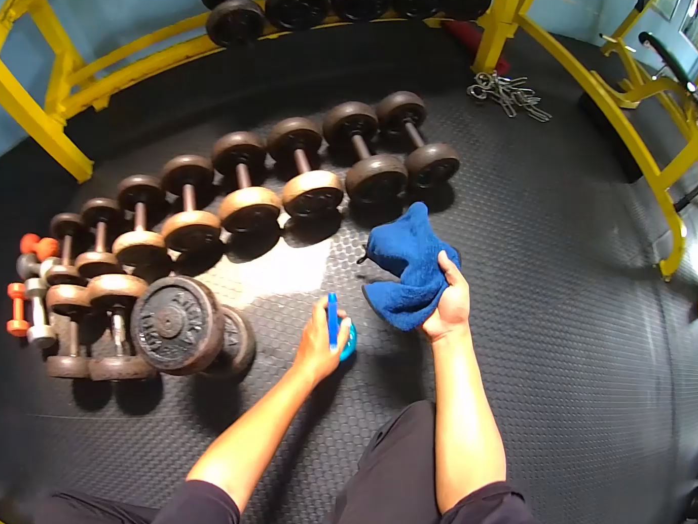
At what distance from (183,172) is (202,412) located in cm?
57.0

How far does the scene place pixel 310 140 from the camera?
0.733 m

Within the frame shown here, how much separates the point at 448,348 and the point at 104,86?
1.126 m

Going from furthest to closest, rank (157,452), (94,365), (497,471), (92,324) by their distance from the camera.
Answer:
(92,324), (157,452), (94,365), (497,471)

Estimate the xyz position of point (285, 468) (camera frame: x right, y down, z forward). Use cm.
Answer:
(-11.9, 44.3, 55.4)

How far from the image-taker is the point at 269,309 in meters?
0.680

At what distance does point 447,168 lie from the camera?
2.304ft

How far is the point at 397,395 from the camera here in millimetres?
628

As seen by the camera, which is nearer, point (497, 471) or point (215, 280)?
point (497, 471)

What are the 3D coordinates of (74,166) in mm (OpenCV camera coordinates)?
(-877, -312, 685)

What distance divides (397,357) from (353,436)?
0.198 meters

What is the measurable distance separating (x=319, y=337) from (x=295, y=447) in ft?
0.925

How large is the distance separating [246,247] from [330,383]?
14.52 inches

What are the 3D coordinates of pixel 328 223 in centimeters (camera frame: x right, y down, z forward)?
(-4.8, -9.0, 73.1)

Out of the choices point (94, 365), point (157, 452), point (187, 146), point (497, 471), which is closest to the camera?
point (497, 471)

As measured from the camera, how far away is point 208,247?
0.692 meters

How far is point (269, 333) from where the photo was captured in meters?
0.660

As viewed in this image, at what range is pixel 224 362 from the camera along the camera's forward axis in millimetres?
581

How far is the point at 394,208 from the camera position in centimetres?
76.0

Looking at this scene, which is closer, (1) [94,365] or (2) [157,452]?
(1) [94,365]

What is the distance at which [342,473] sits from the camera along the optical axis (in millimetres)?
558

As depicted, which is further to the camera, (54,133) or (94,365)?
(54,133)

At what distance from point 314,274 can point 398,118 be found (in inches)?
17.97
